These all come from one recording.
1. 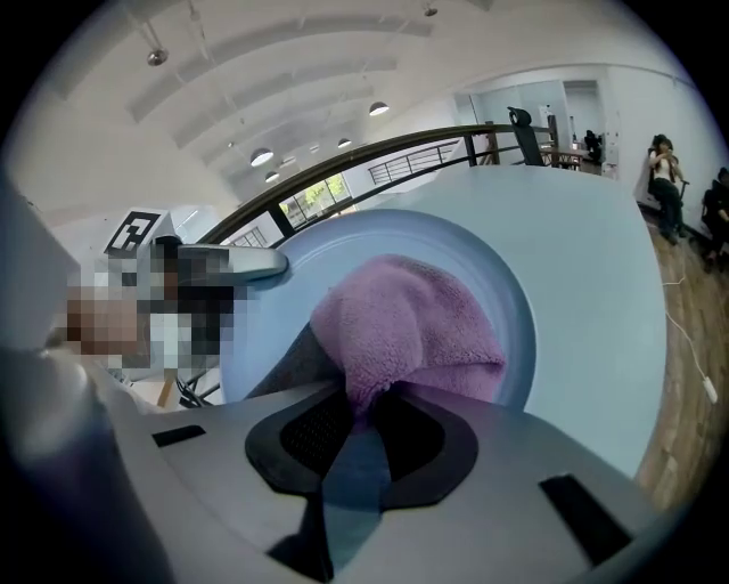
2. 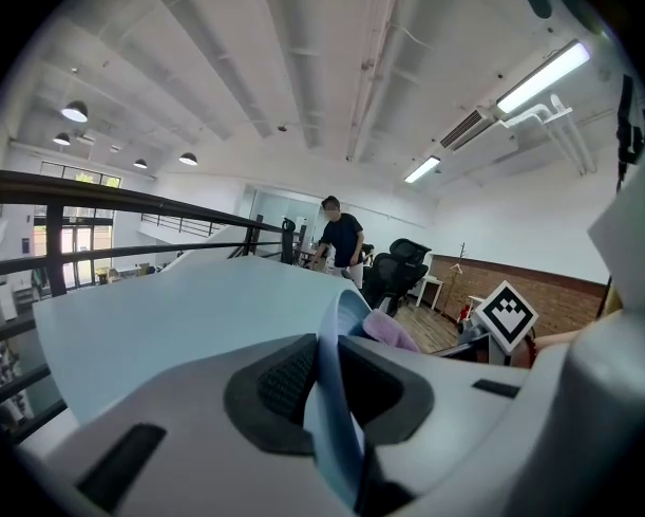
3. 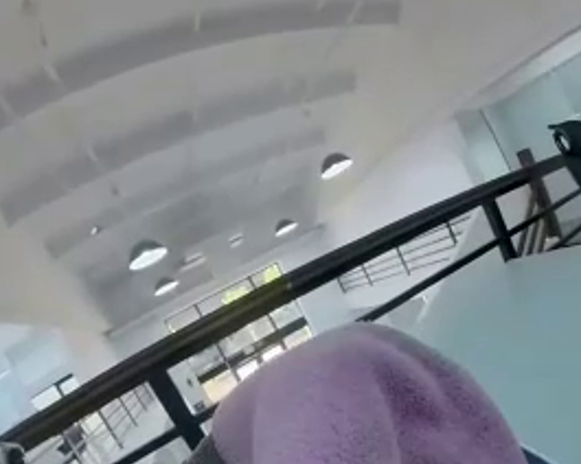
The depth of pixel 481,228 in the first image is 18.5 centimetres.
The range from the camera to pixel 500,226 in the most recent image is 124.0 centimetres.
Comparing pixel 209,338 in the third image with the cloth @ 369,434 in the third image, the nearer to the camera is the cloth @ 369,434 in the third image.
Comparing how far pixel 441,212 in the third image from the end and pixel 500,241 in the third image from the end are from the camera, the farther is pixel 441,212 in the third image from the end.
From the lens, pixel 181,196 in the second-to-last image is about 402.1 centimetres away.
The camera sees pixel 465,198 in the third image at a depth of 122.4 centimetres.
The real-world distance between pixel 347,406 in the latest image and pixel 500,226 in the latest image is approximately 142.2 centimetres.
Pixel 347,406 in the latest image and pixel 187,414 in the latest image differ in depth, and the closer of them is pixel 347,406 in the latest image.
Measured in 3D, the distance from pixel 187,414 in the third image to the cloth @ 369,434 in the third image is 83.6 centimetres.
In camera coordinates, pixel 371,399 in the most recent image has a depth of 8.9 centimetres.
